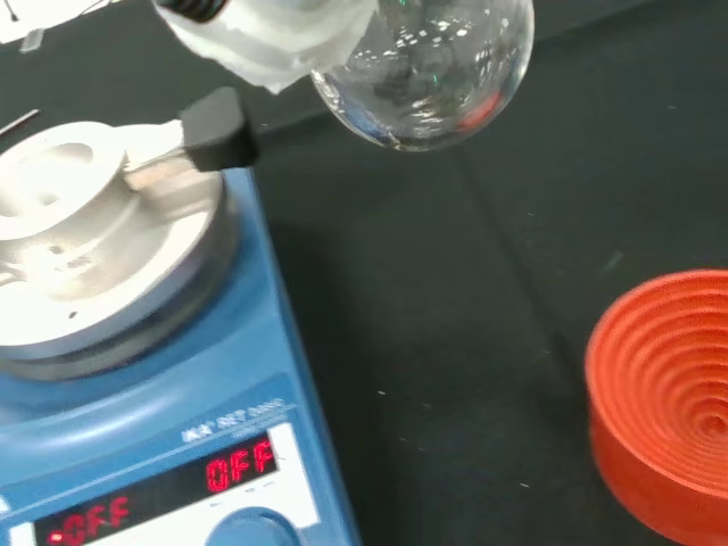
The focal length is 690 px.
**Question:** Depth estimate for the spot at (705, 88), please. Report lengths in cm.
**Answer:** It's about 43.0 centimeters away.

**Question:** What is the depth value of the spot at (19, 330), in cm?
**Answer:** Somewhere near 29.5 centimeters.

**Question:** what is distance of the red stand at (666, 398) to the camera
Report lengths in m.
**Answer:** Somewhere near 0.281 meters.

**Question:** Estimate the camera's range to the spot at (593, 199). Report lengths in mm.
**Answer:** Approximately 392 millimeters.

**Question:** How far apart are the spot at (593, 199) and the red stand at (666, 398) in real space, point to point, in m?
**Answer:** 0.144 meters or so.

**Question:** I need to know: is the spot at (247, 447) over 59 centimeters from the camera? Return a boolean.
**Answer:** false

